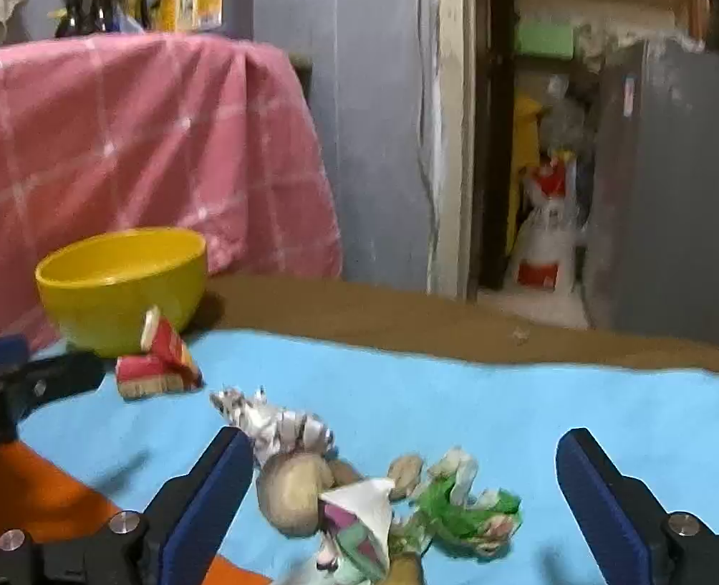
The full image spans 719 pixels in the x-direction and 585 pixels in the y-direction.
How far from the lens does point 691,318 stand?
0.878 m

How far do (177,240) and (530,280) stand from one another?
1.394m

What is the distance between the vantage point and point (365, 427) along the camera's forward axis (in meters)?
0.211

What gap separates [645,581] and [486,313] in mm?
240

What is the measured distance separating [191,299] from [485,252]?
51.91 inches

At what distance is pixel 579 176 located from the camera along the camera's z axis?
1.384 metres

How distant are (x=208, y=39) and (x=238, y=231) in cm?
23.7

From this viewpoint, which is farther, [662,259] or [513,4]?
[513,4]

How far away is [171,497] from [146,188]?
38.9 cm

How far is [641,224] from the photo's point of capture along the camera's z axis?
86.0 cm

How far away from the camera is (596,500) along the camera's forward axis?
75 millimetres

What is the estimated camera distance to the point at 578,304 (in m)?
1.380

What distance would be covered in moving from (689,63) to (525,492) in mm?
1000

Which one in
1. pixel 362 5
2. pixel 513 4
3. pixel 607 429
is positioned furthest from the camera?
pixel 513 4

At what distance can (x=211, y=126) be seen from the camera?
455 mm

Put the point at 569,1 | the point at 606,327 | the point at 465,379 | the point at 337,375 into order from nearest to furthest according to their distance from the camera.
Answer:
the point at 465,379
the point at 337,375
the point at 606,327
the point at 569,1

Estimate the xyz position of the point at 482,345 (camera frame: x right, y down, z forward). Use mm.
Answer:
(72, 31, 252)

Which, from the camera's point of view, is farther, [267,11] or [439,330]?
[267,11]

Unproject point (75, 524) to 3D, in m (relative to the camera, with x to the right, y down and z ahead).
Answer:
(-0.130, 0.100, 0.146)

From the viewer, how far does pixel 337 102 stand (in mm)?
662

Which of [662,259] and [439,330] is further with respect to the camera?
[662,259]

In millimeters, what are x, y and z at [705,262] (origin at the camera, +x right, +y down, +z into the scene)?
(821, -84, 812)

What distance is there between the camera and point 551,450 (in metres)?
0.177
